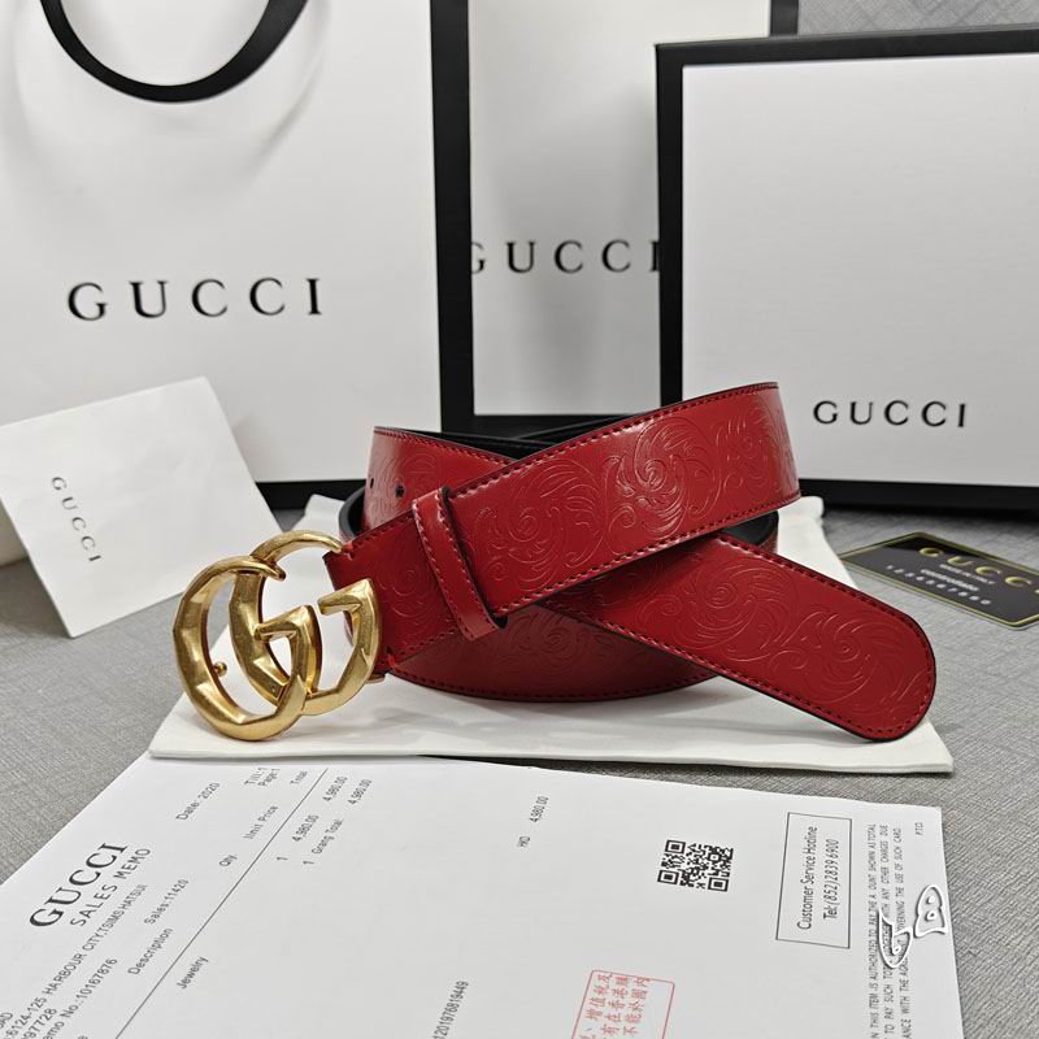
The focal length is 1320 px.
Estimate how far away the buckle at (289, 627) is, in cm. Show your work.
Edges: (180, 679), (373, 590)
Physical size ≈ 6.3 cm
Size in pixels = √((373 − 180)² + (679 − 590)²) = 213 px
Distance = focal length × physical size ÷ size in pixels = 1320 × 6.3 ÷ 213 = 39.0 cm
